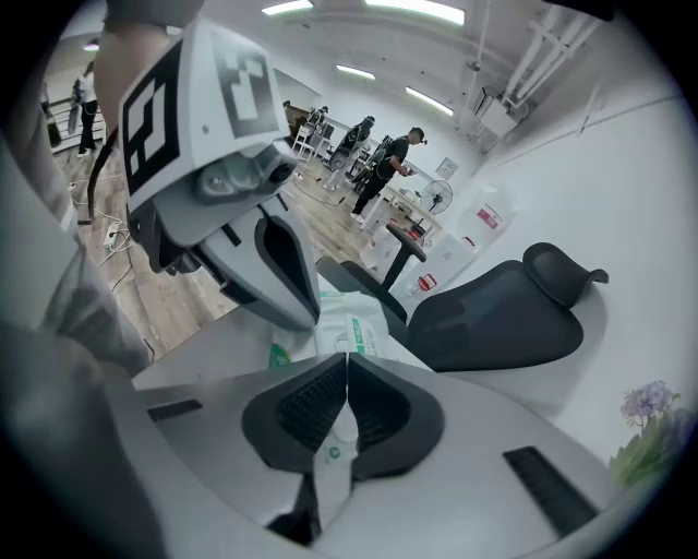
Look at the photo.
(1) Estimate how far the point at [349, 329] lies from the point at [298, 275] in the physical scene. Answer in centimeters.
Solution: Approximately 7.5 cm
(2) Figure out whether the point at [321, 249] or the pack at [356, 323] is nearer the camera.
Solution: The pack at [356, 323]
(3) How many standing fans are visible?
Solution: One
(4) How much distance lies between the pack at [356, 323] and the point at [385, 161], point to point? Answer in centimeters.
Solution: Approximately 268.2 cm
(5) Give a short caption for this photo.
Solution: Robot grippers working at a table
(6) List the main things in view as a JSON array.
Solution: ["grippers", "black-and-white markers", "office chair", "fan", "people", "purple flowers", "white and green pack", "ceiling lights", "table"]
